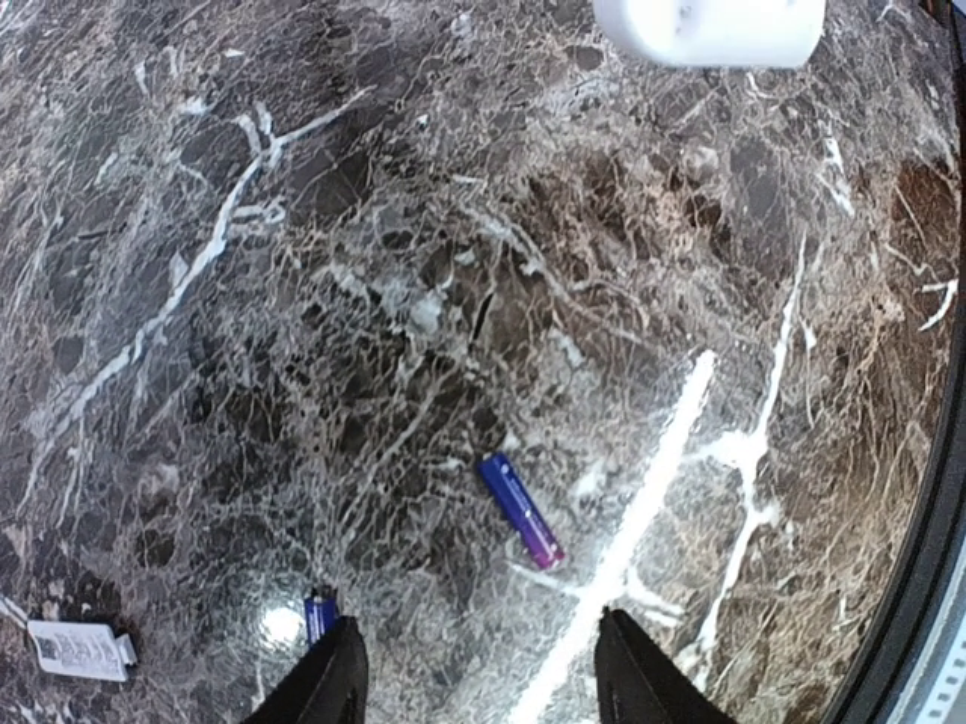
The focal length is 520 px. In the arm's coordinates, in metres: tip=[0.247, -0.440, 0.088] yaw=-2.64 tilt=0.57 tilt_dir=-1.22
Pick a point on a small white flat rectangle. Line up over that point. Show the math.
Small white flat rectangle: pixel (76, 647)
Spot straight below the gripper: (460, 558)
Offset right in the picture ≈ -0.156 m
Offset up in the picture ≈ -0.049 m
Picture right, in the arm's axes = (cos(yaw), sin(yaw)) = (cos(-2.64), sin(-2.64)) = (-0.877, -0.481)
Picture up, in the arm's axes = (-sin(yaw), cos(yaw)) = (0.481, -0.877)
Move = offset right × picture right + offset up × picture up = -0.156 × (-0.877, -0.481) + (-0.049) × (0.481, -0.877) = (0.113, 0.118) m
Goal = tip + move = (0.247, -0.440) + (0.113, 0.118) = (0.360, -0.322) m
Length of the move = √(0.113² + 0.118²) = 0.163 m
Lined up before moving (within 0.02 m)? 0.163 ≥ 0.02, so no
